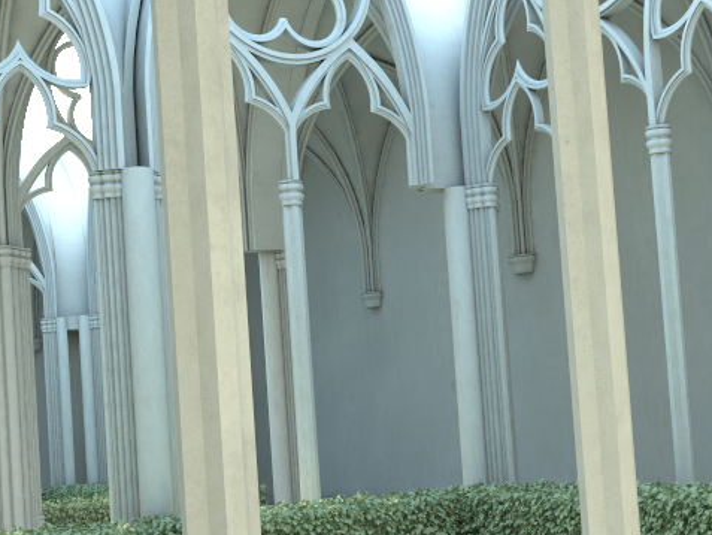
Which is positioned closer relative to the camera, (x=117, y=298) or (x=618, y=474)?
(x=618, y=474)

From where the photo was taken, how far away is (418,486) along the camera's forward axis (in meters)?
23.0

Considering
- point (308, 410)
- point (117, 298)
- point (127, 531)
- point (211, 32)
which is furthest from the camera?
point (308, 410)

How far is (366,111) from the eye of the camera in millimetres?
23373

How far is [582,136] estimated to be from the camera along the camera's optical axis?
13.3ft

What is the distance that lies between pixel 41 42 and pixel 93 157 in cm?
467

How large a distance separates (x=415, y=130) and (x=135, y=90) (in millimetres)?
2993

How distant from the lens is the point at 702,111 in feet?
56.0

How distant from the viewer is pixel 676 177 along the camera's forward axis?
1747cm

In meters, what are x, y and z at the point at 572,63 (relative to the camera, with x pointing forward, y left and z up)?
(4.09, -0.67, 0.62)

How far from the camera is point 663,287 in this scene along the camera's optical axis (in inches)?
456

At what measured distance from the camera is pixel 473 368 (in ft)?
45.5

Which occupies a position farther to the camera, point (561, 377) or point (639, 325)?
point (561, 377)

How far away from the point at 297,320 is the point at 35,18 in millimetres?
5714

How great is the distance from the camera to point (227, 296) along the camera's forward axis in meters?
3.36

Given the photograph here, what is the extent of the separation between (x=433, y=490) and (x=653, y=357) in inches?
254

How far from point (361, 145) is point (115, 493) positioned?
41.9 ft

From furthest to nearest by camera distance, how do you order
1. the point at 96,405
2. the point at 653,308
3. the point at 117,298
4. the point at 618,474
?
the point at 96,405 > the point at 653,308 > the point at 117,298 > the point at 618,474

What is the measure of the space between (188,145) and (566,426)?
16612 mm

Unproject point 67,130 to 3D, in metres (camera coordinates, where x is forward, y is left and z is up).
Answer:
(12.11, 2.58, 1.22)

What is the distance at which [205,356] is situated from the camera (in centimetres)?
334

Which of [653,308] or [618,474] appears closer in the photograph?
[618,474]

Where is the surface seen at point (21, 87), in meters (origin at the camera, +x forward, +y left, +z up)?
(16.40, 4.04, 2.16)
